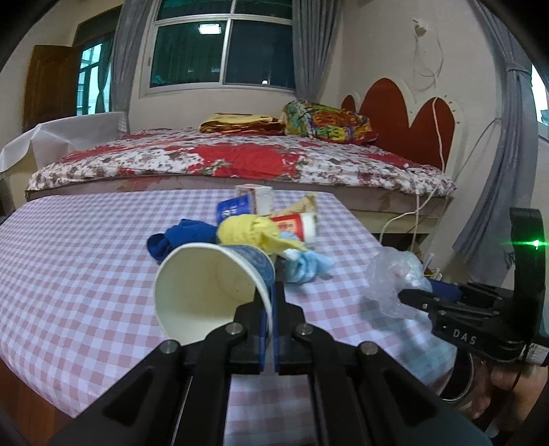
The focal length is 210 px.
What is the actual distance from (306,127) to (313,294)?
4.470ft

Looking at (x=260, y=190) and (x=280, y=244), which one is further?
(x=260, y=190)

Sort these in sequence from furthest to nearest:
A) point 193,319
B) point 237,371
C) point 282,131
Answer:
point 282,131
point 193,319
point 237,371

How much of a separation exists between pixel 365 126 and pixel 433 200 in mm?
834

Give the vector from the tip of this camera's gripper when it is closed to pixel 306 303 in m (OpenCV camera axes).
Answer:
(0.047, 0.052, 0.115)

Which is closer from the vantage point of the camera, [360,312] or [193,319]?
[193,319]

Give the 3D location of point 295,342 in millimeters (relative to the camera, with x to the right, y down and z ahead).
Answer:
(10, 42, 73)

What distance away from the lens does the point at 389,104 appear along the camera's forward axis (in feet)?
3.46

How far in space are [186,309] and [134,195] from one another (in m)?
0.50

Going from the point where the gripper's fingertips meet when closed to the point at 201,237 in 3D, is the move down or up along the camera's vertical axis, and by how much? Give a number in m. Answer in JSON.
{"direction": "up", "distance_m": 0.029}

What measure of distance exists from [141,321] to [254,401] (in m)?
0.15

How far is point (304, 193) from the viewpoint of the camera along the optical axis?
0.56 metres

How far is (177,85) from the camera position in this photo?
1.61 meters

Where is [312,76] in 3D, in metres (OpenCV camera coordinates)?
(0.446, -1.600, 1.659)

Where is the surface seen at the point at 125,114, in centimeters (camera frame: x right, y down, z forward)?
(-133.2, -111.3, 138.1)

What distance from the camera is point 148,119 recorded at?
1.69 m

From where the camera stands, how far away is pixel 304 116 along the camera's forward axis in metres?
1.35

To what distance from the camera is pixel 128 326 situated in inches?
7.28

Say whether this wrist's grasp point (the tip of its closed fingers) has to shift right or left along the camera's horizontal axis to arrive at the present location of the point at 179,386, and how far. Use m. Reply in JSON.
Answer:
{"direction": "left", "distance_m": 0.030}

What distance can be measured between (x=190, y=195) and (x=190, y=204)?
5.6cm

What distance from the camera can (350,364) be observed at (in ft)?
0.20

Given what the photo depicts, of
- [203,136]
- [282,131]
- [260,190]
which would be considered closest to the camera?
[260,190]

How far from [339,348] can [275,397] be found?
0.420 feet

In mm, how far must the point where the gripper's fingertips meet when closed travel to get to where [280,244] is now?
76

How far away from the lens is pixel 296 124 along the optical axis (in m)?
1.39

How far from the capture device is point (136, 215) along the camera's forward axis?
0.40 m

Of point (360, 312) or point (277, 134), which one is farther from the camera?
point (277, 134)
